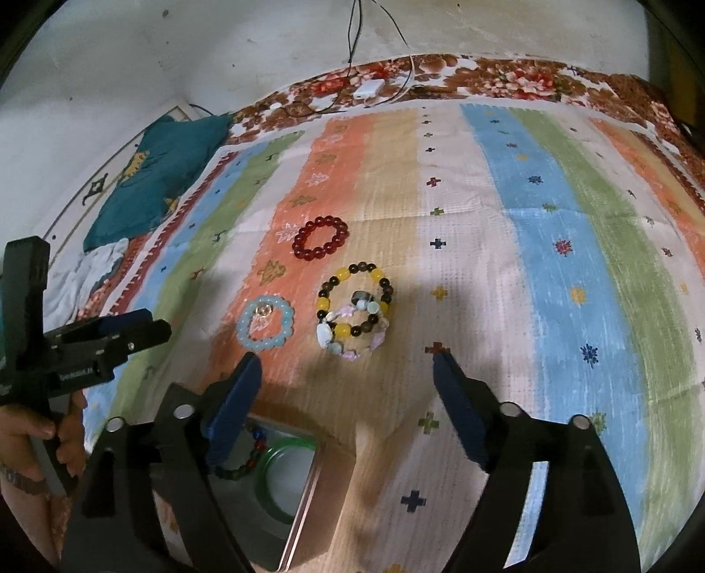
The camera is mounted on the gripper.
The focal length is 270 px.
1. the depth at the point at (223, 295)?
Seen from the camera, the point at (223, 295) lies at a depth of 31.5 centimetres.
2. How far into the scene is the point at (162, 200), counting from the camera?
In camera coordinates, the point at (162, 200) has a depth of 55.3 centimetres.
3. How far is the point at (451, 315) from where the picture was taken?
The estimated depth of the point at (451, 315) from the camera is 21.9 centimetres.
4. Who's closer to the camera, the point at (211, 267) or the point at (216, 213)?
Between the point at (211, 267) and the point at (216, 213), the one closer to the camera is the point at (211, 267).
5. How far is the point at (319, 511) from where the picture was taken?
The point at (319, 511) has a depth from the camera of 11.5 centimetres.
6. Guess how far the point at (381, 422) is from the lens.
The point at (381, 422) sits 18.2 centimetres from the camera.
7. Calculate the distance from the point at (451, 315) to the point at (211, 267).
The vector from the point at (451, 315) to the point at (211, 267) has a length of 32.9 centimetres.
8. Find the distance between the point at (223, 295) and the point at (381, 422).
The vector from the point at (223, 295) to the point at (381, 422) has a length of 24.4 centimetres.
